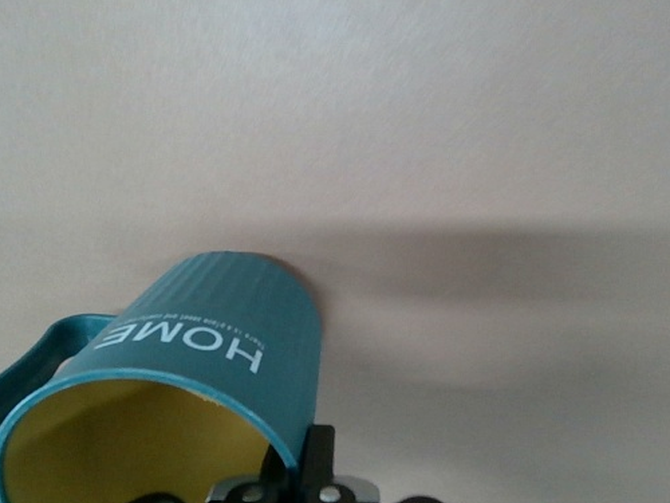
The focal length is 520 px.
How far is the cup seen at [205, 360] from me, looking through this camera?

Its depth is about 12.8 cm.

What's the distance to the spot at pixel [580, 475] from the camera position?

Estimated at 21.7 cm.

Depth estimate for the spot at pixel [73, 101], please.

Somewhere near 21.4 cm.

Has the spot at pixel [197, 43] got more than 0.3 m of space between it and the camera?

no

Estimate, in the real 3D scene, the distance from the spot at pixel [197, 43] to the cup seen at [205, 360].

Best guess: 13.1 cm.

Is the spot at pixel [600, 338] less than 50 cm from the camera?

yes

